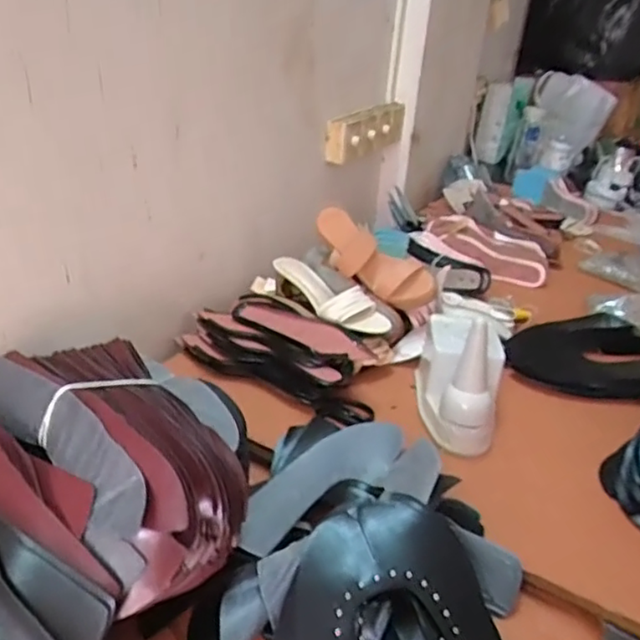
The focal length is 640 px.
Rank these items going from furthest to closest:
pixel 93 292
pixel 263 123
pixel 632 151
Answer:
pixel 632 151
pixel 263 123
pixel 93 292

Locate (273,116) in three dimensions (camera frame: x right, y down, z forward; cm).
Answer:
(-8.3, -36.8, 115.9)

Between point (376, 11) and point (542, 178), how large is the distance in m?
0.824

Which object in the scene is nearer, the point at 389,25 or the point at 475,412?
the point at 475,412

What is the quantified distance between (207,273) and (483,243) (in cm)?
65.4

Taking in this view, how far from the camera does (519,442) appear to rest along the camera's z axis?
40.15 inches

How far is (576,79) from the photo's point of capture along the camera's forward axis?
2557 mm

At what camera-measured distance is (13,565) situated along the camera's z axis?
1.629 feet

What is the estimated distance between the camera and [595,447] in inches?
35.65

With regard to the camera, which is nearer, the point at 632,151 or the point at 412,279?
the point at 412,279

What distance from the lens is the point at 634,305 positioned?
1.334 m

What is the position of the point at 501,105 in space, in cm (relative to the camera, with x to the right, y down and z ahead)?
(66.6, -78.6, 234.8)

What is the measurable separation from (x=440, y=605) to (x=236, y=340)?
482 mm

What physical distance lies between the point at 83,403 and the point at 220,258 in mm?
549

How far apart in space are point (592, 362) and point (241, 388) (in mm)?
551

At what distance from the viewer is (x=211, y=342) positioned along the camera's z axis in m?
0.972

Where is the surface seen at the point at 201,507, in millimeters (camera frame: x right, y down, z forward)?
(-104, 163, 557)

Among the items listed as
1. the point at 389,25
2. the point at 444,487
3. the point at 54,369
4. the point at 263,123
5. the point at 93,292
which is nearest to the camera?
the point at 54,369

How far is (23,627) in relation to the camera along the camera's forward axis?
46.2 centimetres

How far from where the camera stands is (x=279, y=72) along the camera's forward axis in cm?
113.6

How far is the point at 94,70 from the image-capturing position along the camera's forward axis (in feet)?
2.448

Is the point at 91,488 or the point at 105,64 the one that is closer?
the point at 91,488

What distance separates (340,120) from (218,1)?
17.83 inches
